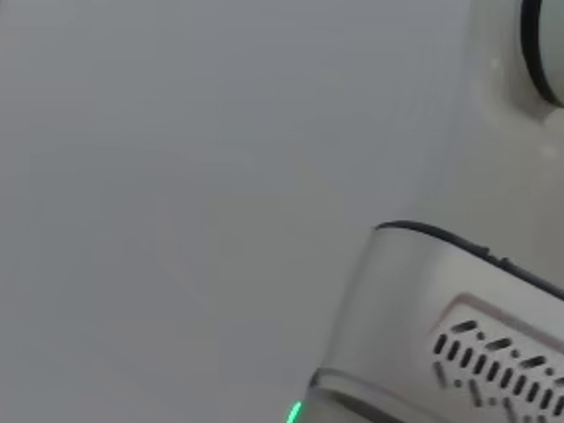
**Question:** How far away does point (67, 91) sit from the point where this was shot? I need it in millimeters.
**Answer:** 979 mm.

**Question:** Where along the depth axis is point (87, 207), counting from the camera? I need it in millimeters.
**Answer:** 969 mm.

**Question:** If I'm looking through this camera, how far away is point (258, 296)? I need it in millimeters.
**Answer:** 950 mm.

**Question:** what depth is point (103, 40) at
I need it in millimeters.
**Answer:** 981 mm.

